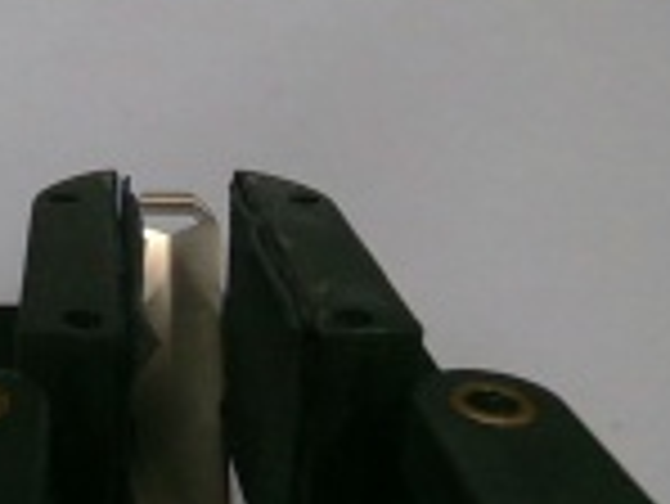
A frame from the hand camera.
Of pixel column 60, row 366 and pixel column 330, row 132, the camera is closer to pixel column 60, row 366.
The camera sees pixel column 173, row 299 at a depth of 9.8 cm.
In the depth comparison of pixel column 460, row 474 and pixel column 231, row 393, the closer one is pixel column 460, row 474.
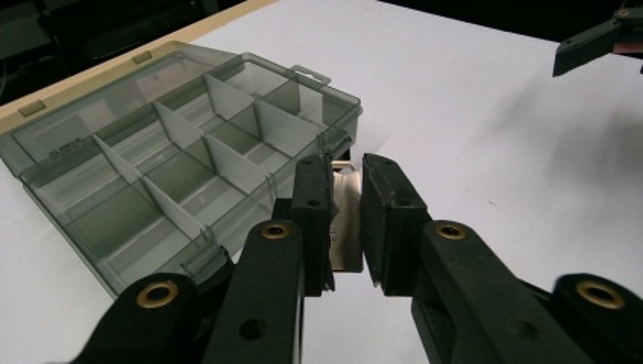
The camera sees the organiser box at column 175, row 166 at a depth of 21.5 cm.
In the depth comparison of pixel column 59, row 225 and pixel column 625, row 243, the closer one is pixel column 59, row 225.
